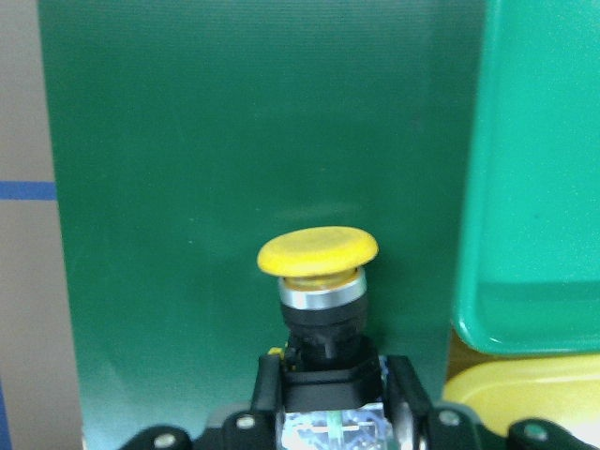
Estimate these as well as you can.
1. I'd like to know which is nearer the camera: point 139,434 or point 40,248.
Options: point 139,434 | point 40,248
point 139,434
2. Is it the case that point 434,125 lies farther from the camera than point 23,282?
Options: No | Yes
No
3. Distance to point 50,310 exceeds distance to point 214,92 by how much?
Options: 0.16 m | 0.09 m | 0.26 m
0.09 m
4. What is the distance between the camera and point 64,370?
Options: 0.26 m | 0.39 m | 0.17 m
0.26 m
